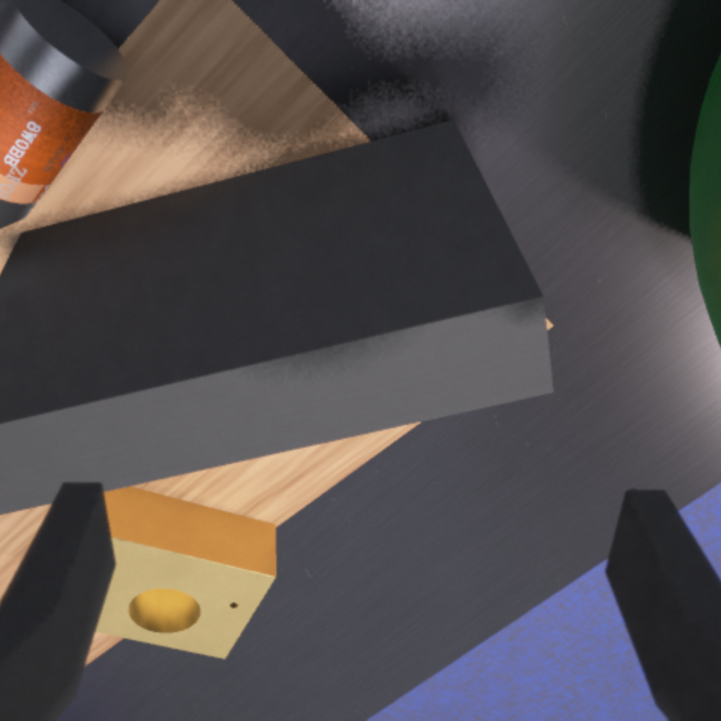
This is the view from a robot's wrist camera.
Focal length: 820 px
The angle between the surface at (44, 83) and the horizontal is 3°.
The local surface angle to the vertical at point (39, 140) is 64°.
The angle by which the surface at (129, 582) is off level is 0°.
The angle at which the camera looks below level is 53°.
